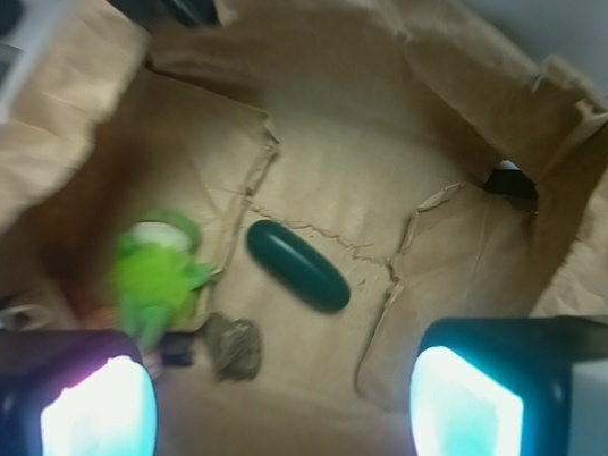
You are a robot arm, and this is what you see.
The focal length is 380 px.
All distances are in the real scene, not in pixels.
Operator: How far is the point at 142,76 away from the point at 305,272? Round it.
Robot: approximately 0.16 m
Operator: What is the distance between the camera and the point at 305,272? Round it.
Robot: approximately 0.22 m
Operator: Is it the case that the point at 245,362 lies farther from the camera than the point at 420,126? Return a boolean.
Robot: false
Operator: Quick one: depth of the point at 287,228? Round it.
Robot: approximately 0.23 m
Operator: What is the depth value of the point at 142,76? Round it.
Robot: approximately 0.22 m
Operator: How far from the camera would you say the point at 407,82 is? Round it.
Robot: approximately 0.22 m
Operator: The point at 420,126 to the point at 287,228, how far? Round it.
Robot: approximately 0.11 m
